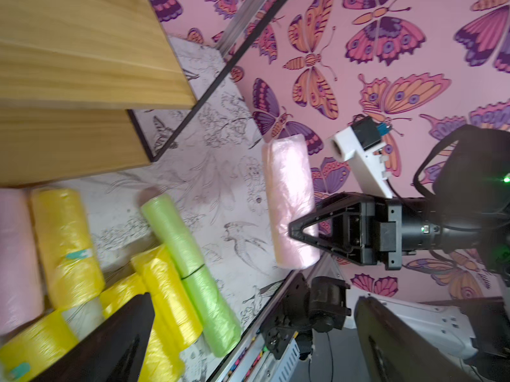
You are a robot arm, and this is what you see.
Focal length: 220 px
nearer to end effector the green roll at (217, 316) vs the pink roll at (290, 194): the pink roll
the yellow roll at (73, 275) offset from the jaw tips along pointing direction: 119 mm
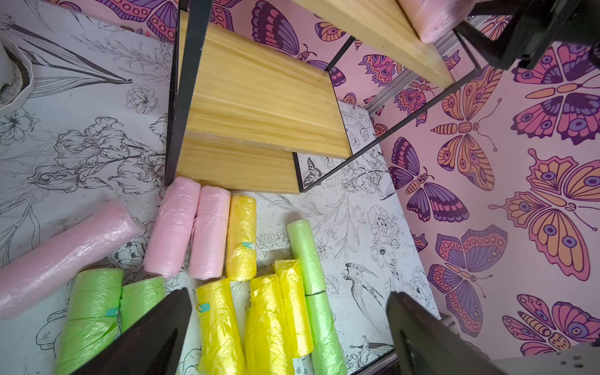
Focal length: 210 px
the yellow roll at (288, 270) offset from the jaw tips along pointing direction: 215 mm
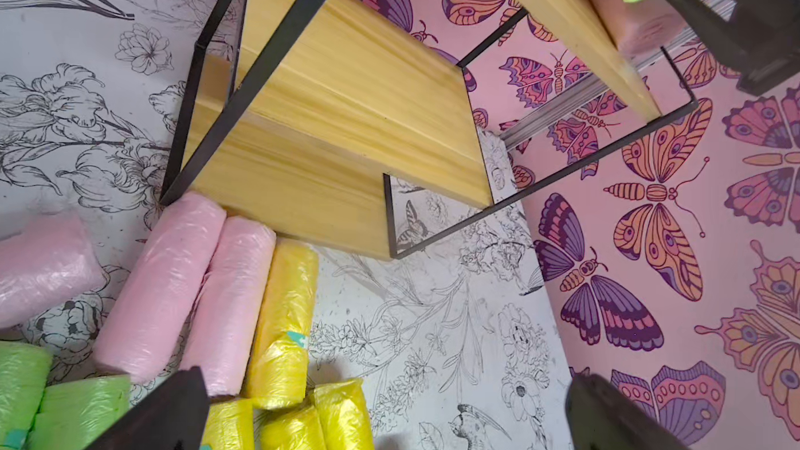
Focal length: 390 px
the yellow roll at (275, 384) offset from the jaw tips along pointing direction: 156 mm
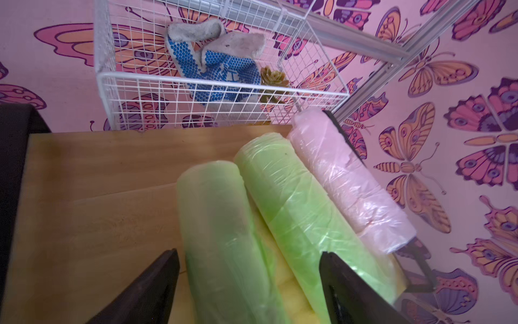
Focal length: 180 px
the green roll at (310, 228) offset from the jaw tips along pointing direction: 25 mm
